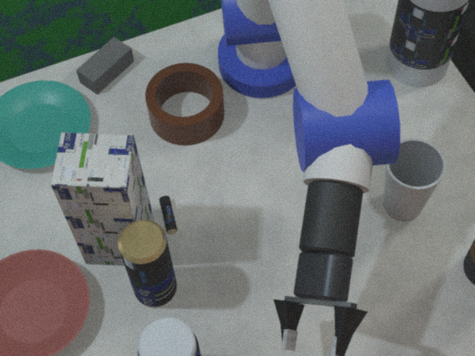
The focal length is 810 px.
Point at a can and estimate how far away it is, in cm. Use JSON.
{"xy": [148, 262], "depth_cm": 86.5}
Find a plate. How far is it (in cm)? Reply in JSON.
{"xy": [40, 302], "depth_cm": 97.9}
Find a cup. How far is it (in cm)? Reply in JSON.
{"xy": [412, 171], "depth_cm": 101.6}
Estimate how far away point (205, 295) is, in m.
0.983
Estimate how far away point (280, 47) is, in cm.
108.7
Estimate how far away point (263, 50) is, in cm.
107.9
